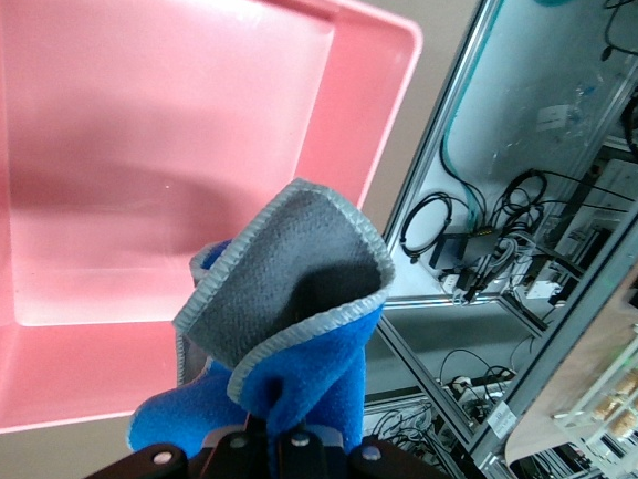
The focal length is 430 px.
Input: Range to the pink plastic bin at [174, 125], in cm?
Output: Approximately 32.5cm.
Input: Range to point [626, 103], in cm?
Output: Approximately 153.1cm.
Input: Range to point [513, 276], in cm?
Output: Approximately 178.2cm.
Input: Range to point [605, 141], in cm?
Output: Approximately 159.9cm.
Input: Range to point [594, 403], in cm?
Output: Approximately 102.7cm.
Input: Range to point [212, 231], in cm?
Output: Approximately 38.7cm.
